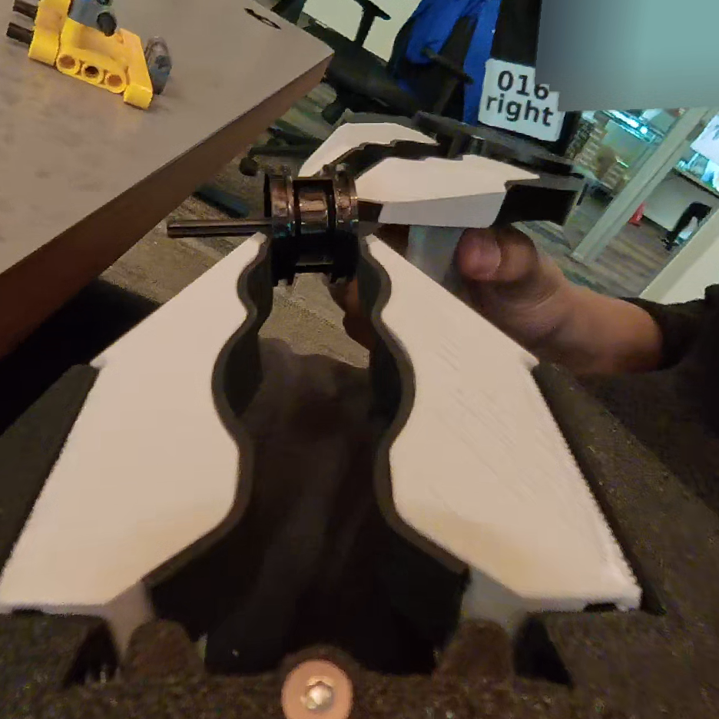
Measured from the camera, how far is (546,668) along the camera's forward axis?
0.066 m

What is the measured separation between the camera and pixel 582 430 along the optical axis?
8.7 cm

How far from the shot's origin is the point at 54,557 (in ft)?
0.221

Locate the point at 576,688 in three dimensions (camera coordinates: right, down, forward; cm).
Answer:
(1.9, 2.9, 6.1)

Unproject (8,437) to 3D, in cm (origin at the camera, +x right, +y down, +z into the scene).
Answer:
(-4.7, 1.0, 8.0)

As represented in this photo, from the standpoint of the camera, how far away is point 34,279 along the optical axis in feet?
0.424

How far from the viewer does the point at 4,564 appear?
0.217ft

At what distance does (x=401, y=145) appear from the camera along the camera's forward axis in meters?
0.215

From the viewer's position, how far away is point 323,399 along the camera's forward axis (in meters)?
0.256

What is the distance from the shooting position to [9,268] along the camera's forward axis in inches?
4.51

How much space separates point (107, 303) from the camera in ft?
0.662

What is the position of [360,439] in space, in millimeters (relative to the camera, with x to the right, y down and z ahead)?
(-1, 28, 235)
